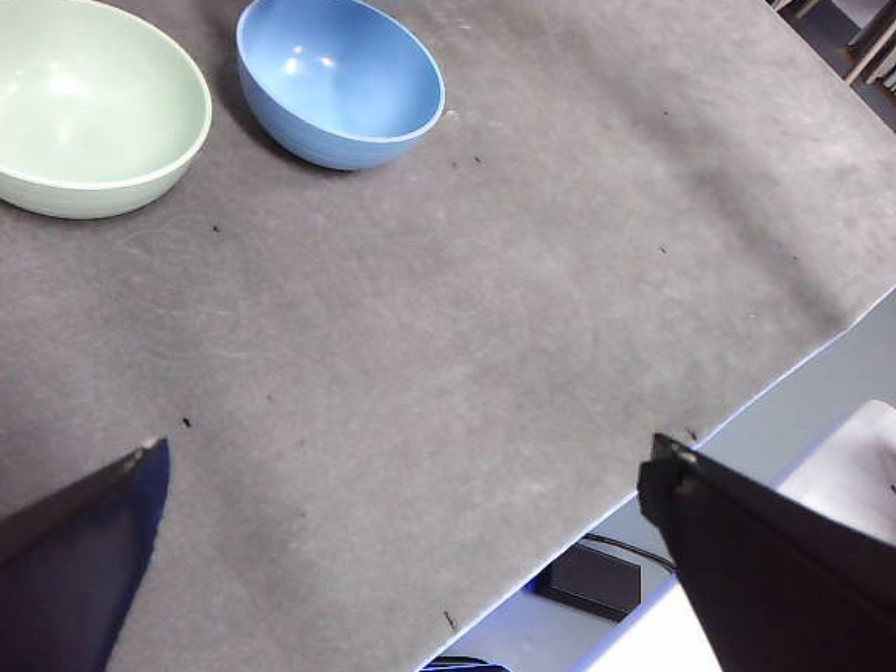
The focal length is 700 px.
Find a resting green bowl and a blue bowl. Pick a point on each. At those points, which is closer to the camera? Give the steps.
Resting green bowl: pixel (63, 100), depth ≈ 40.2 cm
Blue bowl: pixel (338, 77), depth ≈ 50.0 cm
Comparison: 40.2 < 50.0
Answer: resting green bowl
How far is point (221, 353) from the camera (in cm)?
36.9
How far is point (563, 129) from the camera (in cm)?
59.5
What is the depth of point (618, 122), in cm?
63.5
